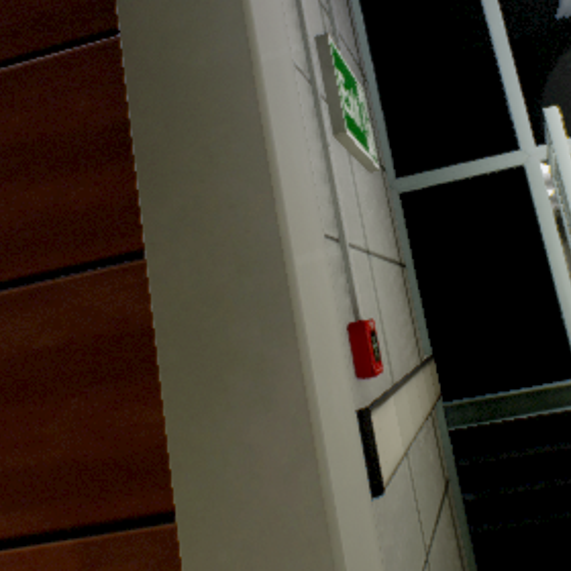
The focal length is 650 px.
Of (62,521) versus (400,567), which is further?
(400,567)

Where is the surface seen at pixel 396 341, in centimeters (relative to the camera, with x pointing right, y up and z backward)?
(42, -19, -246)

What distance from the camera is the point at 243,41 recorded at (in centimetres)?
131

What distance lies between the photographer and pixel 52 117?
148 cm

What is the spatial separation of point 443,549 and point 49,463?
1625 millimetres

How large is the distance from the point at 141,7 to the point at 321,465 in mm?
1005

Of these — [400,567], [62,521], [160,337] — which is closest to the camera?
[160,337]

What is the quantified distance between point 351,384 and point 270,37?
86 centimetres

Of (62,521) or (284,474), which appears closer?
(284,474)

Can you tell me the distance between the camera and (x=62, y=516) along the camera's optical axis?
1.43 meters

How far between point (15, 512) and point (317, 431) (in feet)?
2.12

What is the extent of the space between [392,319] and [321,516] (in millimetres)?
1315

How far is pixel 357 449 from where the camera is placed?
147 centimetres

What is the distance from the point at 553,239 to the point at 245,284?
2.14 metres

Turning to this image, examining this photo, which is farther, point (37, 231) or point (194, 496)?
point (37, 231)

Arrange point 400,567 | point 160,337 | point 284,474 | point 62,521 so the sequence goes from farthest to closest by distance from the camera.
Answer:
point 400,567 > point 62,521 > point 160,337 > point 284,474

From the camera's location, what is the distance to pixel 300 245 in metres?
1.34

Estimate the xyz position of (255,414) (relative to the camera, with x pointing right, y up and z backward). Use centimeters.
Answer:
(-5, -23, -128)

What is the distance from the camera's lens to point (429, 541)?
2.28 m

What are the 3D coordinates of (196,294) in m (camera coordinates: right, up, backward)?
(-0.16, -0.01, -1.32)

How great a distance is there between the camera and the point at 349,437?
1426 mm

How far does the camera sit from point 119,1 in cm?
140

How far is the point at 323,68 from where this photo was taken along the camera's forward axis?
82.2 inches
